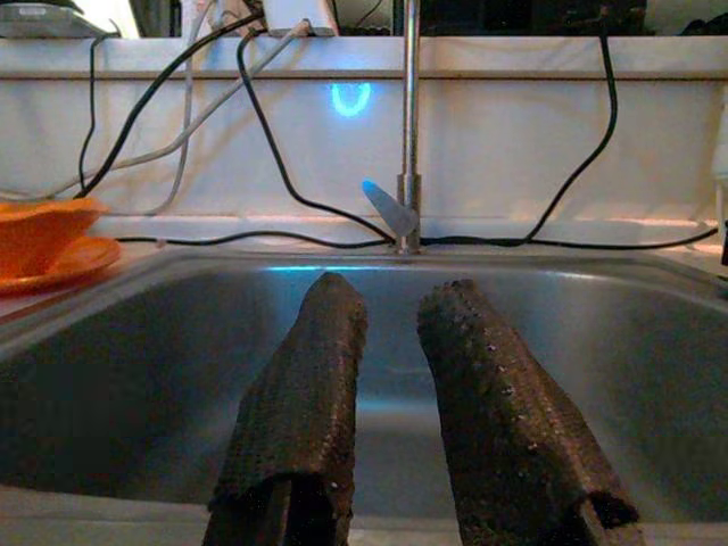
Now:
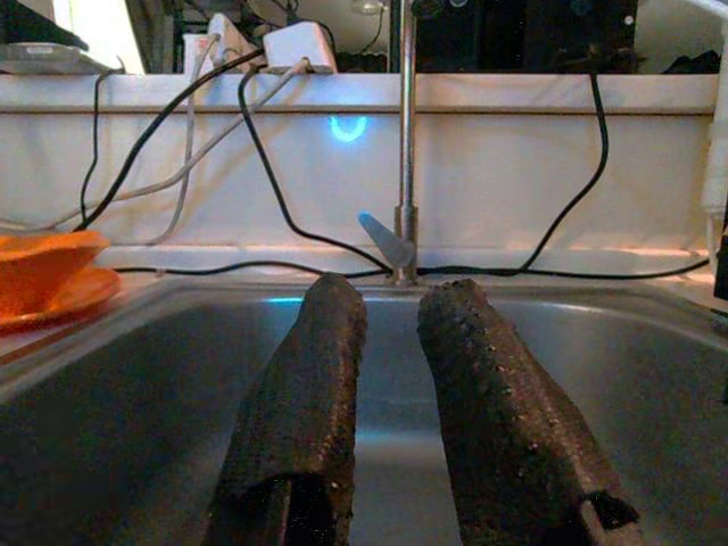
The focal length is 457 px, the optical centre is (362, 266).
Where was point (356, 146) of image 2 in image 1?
[359, 113]
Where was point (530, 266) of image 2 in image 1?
[534, 236]
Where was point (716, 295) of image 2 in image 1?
[723, 263]
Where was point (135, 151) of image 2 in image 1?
[133, 118]
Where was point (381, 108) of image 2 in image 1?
[384, 73]
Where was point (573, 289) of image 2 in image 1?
[579, 258]
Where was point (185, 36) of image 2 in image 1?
[183, 0]
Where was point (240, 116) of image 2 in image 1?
[239, 81]
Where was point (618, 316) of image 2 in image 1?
[623, 284]
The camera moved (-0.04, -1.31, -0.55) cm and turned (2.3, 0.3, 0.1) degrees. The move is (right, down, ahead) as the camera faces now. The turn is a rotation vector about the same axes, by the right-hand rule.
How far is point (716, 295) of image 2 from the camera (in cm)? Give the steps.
Same point in image 1: (723, 263)
Lens distortion: small
Corrected for the turn = (723, 263) rotated by (-2.3, -0.3, -0.1) degrees = (719, 281)
Disparity in y = 281 − 295 = -14 px
Pixels from centre = 281 − 266 = 15 px
Depth = (focal length × move down − pixels from centre × move ahead) / disparity = (457 × (-1.31) − 15 × (-0.55)) / (-14) = (-598.67 − (-8.25)) / (-14) = -590.42 / (-14) = 42.2 cm
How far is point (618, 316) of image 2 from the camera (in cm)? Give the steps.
Same point in image 1: (623, 284)
Lens distortion: small
Corrected for the turn = (623, 284) rotated by (-2.3, -0.3, -0.1) degrees = (620, 302)
Disparity in y = 302 − 316 = -14 px
Pixels from centre = 302 − 266 = 36 px
Depth = (focal length × move down − pixels from centre × move ahead) / disparity = (457 × (-1.31) − 36 × (-0.55)) / (-14) = (-598.67 − (-19.8)) / (-14) = -578.87 / (-14) = 41.3 cm
